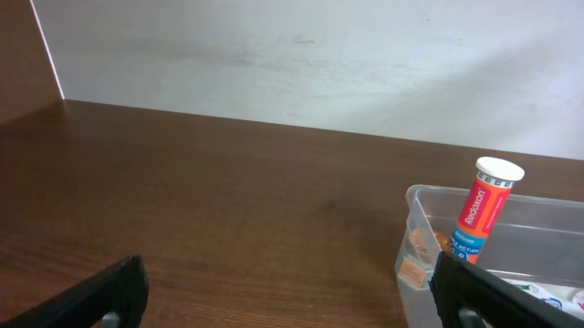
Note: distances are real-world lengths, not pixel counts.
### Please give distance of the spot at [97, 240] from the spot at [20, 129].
The distance is about 359 millimeters.

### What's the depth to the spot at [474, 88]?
It's about 559 millimeters away.

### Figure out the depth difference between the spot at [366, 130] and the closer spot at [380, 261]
Roughly 296 millimeters farther from the camera.

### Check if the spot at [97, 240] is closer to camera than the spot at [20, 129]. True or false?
true

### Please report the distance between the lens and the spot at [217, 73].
Close to 593 millimeters.

